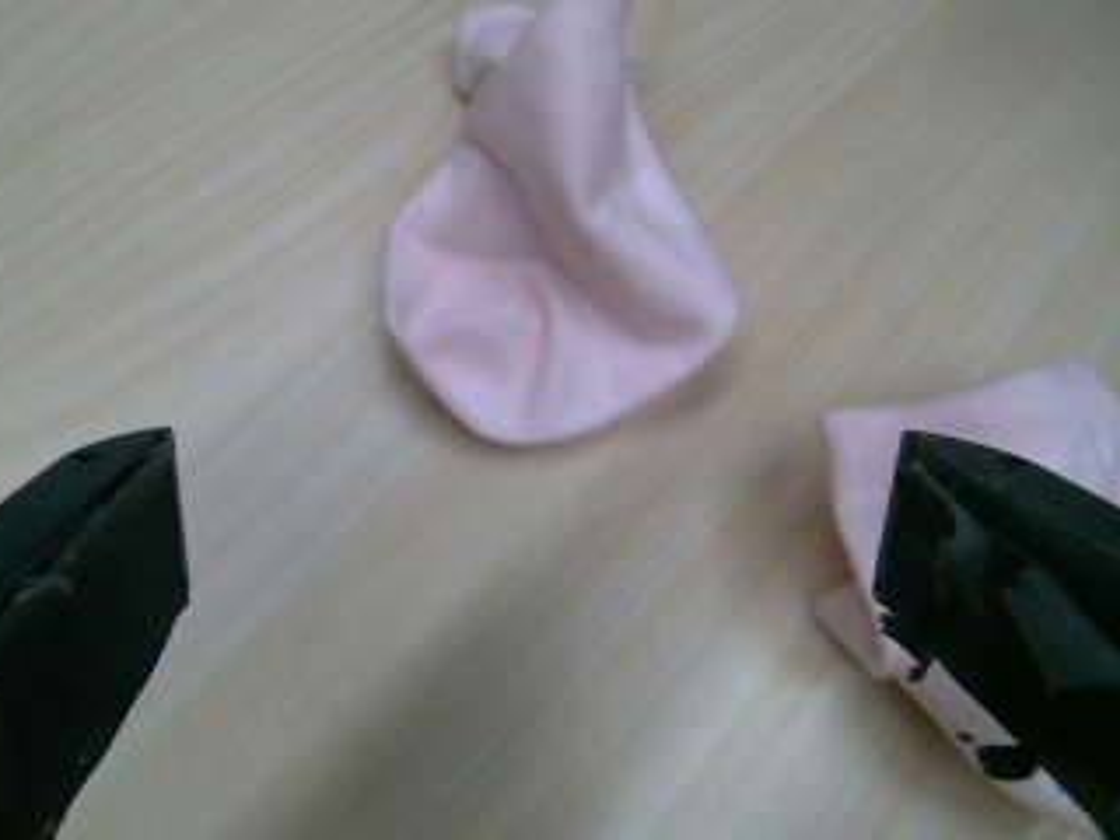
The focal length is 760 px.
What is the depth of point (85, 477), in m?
0.075
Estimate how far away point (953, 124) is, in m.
0.233
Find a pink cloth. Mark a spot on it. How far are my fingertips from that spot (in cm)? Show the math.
Where the fingertips would meet: at (534, 463), depth ≈ 11.2 cm
Pink cloth: at (561, 306), depth ≈ 17.7 cm
Forward = object depth - fingertip depth = 17.7 - 11.2 = 6.5 cm
Right of the fingertips ≈ 1.3 cm
Down from the fingertips ≈ -3.3 cm
Straight-line distance = √(forward² + right² + down²) = √(6.5² + 1.3² + (-3.3)²) = 7.4 cm
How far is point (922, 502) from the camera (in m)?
0.085
